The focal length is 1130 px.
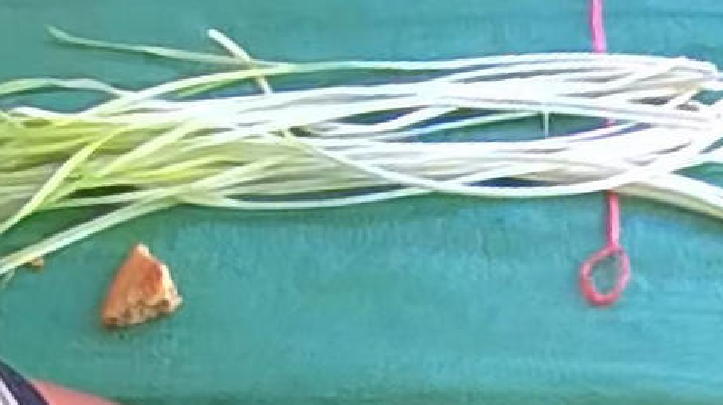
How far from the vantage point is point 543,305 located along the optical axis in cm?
62.6

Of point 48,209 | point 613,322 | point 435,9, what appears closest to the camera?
point 613,322

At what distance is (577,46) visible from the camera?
74.6 cm

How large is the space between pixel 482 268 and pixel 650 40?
0.209 meters

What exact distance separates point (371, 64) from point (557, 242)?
17.6 centimetres

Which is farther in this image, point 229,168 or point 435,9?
point 435,9

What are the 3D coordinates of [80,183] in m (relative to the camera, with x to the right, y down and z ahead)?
(-0.171, -0.012, 0.677)

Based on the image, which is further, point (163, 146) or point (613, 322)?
point (163, 146)

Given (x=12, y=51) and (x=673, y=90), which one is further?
(x=12, y=51)

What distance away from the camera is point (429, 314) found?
62.7 centimetres

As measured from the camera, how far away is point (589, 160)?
0.663 metres

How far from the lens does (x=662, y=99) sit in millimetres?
693

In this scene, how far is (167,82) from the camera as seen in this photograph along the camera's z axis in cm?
72.8

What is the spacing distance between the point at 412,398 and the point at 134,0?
0.375 m

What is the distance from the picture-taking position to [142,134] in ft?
2.247

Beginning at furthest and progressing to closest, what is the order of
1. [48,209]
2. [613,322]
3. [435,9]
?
1. [435,9]
2. [48,209]
3. [613,322]

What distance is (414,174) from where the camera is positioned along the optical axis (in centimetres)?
66.6

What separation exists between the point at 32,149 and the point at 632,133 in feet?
1.186

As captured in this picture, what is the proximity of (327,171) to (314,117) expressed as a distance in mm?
44

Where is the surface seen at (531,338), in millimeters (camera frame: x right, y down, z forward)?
(91, 74, 614)

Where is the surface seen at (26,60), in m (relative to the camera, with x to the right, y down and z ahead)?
(-0.230, -0.098, 0.764)

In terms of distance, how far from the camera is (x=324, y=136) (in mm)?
681

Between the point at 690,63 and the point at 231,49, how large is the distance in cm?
29.2
